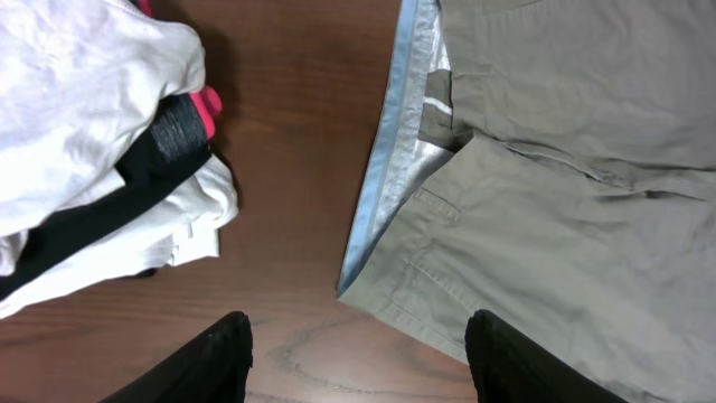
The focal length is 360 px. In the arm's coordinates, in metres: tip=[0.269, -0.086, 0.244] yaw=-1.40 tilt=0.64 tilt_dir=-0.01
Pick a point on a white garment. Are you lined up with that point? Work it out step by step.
White garment: pixel (177, 225)
Going straight down, the gripper lands at: (323, 283)
Offset right in the image: about -0.122 m
Offset up in the image: about 0.048 m
Image right, in the arm's axes = (cos(yaw), sin(yaw)) = (cos(-1.40), sin(-1.40)) = (0.170, -0.985)
Image up, in the arm's axes = (-sin(yaw), cos(yaw)) = (0.985, 0.170)
Move = offset right * image right + offset up * image up = -0.122 * (0.170, -0.985) + 0.048 * (0.985, 0.170) = (0.027, 0.128) m
Goal = tip + move = (0.269, -0.086) + (0.027, 0.128) = (0.296, 0.042) m
Length of the move = sqrt(0.027^2 + 0.128^2) = 0.131 m
Lined up (within 0.02 m)? 0.131 >= 0.02, so no
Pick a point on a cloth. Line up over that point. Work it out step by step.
Cloth: pixel (553, 233)
Going straight down, the gripper lands at: (323, 283)
Offset right in the image: about 0.239 m
Offset up in the image: about 0.052 m
Image right, in the arm's axes = (cos(yaw), sin(yaw)) = (cos(-1.40), sin(-1.40)) = (0.170, -0.985)
Image up, in the arm's axes = (-sin(yaw), cos(yaw)) = (0.985, 0.170)
Move = offset right * image right + offset up * image up = 0.239 * (0.170, -0.985) + 0.052 * (0.985, 0.170) = (0.092, -0.227) m
Goal = tip + move = (0.269, -0.086) + (0.092, -0.227) = (0.361, -0.313) m
Length of the move = sqrt(0.092^2 + (-0.227)^2) = 0.245 m
Lined up to begin with (within 0.02 m)? 0.245 >= 0.02, so no
